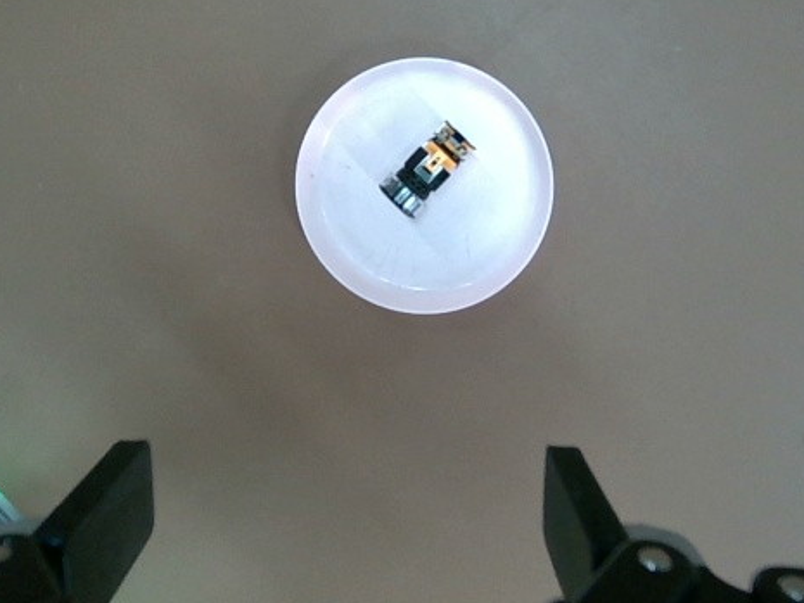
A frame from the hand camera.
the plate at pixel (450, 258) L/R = right
